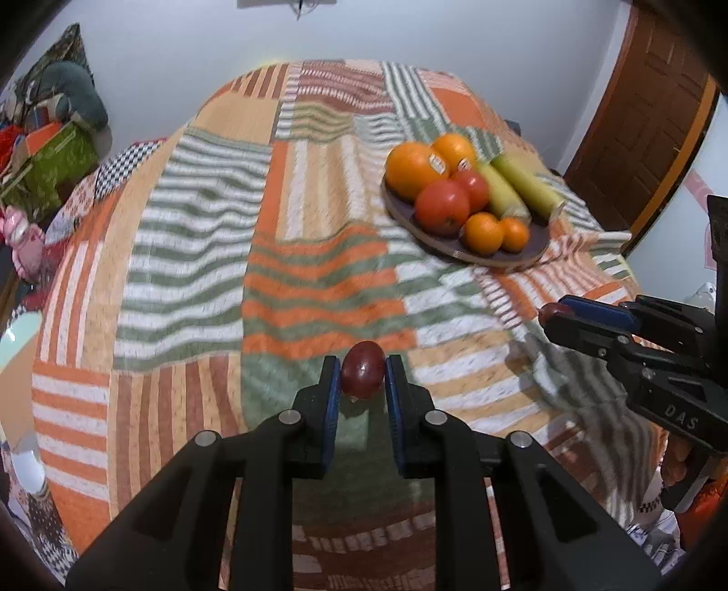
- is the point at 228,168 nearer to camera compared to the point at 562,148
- Yes.
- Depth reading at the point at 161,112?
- 830 mm.
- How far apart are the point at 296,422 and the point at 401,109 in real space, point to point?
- 512 mm.
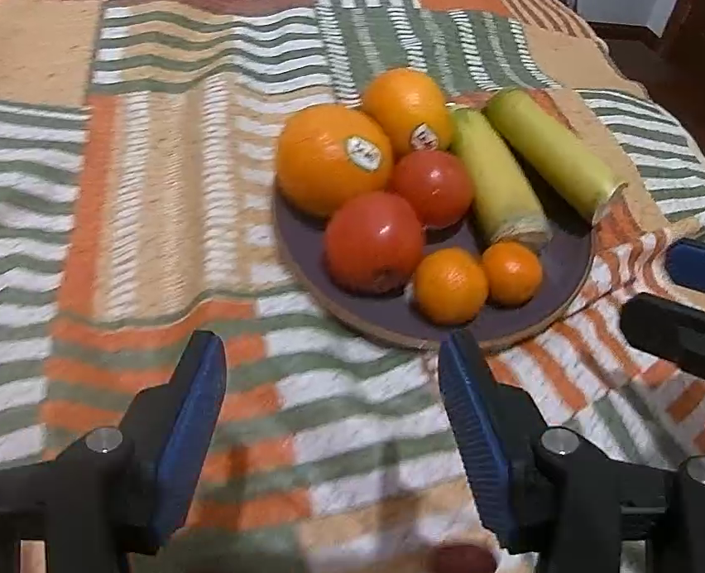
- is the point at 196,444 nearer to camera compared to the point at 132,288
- Yes.
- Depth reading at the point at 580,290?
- 262 mm.
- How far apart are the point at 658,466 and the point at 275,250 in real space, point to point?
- 230 mm.
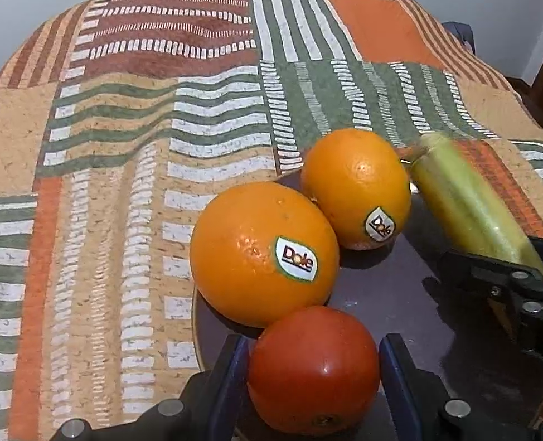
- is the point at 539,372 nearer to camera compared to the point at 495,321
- Yes.
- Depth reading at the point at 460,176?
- 147 mm.
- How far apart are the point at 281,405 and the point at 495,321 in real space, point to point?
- 124 mm.
